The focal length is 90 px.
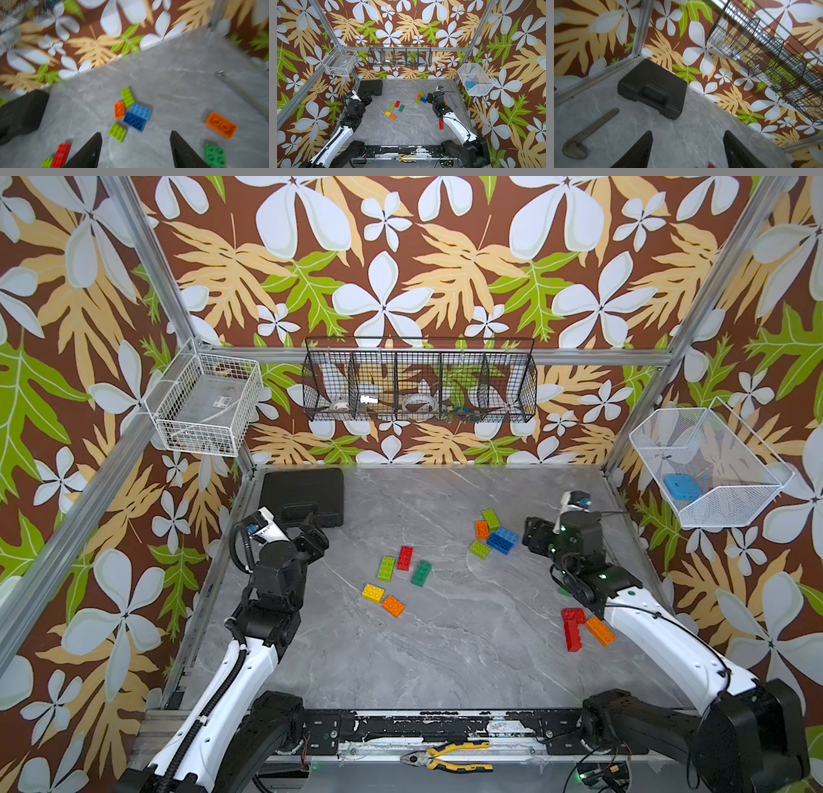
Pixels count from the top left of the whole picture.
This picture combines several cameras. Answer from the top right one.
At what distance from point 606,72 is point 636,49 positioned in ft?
0.62

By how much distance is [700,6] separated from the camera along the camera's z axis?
0.40 metres

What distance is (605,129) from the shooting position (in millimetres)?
254

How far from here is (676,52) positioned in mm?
520

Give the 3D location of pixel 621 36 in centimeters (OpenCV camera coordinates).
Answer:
(-27.9, -18.5, 39.8)

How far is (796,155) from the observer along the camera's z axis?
650mm

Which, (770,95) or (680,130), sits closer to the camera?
(680,130)

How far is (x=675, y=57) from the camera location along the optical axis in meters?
0.54

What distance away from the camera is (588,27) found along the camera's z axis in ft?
0.88

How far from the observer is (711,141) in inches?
15.97

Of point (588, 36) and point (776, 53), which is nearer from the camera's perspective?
point (588, 36)

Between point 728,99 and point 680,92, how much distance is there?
0.36 metres

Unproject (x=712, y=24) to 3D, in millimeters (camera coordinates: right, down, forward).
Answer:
(109, -245, 420)

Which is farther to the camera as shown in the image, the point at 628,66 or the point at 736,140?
the point at 628,66

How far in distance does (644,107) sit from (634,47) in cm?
34.0

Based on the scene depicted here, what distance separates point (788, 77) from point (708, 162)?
517 mm

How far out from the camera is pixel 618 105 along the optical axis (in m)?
0.31
